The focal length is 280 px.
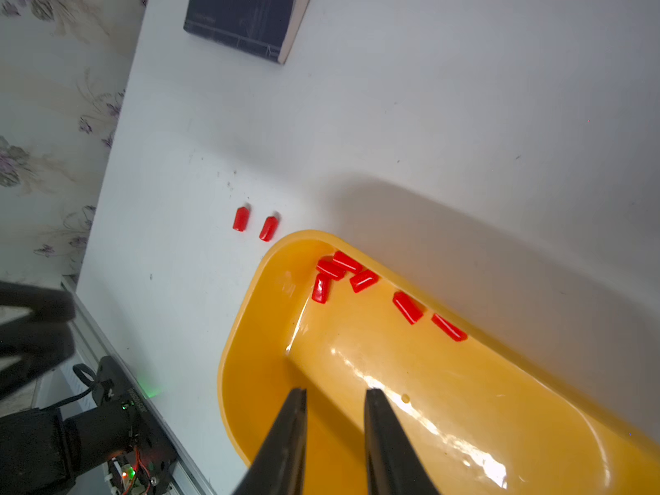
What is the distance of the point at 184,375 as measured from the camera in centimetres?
32.6

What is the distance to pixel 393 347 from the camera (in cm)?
20.9

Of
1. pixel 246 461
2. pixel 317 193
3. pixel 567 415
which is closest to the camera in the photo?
pixel 567 415

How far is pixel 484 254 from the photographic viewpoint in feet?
0.61

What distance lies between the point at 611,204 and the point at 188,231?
0.37m

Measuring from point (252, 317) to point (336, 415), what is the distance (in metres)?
0.10

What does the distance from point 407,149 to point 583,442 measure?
0.654 feet

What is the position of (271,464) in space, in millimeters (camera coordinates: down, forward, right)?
(46, 64, -13)

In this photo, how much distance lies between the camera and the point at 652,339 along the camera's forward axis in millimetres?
148

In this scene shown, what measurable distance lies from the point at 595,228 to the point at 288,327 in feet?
0.73

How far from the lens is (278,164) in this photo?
0.891 feet

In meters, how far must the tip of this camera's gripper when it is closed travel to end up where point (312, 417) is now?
0.15

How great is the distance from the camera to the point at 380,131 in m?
0.22

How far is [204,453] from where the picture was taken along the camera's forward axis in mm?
306

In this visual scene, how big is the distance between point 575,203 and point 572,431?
0.12m

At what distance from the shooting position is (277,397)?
226 mm

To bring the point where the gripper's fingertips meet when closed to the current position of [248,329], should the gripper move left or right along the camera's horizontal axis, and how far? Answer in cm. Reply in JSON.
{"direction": "left", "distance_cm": 6.3}

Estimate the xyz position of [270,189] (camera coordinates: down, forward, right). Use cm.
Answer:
(-5.3, 27.4, -5.8)

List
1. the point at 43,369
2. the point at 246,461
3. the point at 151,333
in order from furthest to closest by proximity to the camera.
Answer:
1. the point at 151,333
2. the point at 246,461
3. the point at 43,369

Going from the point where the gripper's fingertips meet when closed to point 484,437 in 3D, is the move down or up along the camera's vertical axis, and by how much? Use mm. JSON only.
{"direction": "down", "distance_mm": 64}

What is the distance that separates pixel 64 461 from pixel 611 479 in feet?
1.52

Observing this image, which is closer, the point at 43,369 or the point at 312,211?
the point at 43,369

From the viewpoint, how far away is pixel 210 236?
0.31m

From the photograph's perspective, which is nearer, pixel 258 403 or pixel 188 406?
pixel 258 403

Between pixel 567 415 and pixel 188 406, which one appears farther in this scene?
pixel 188 406

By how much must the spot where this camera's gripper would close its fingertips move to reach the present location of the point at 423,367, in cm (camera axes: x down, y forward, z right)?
(2.9, 10.3, 6.7)

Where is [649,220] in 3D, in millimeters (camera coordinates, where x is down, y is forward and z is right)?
(-14, 150, 173)
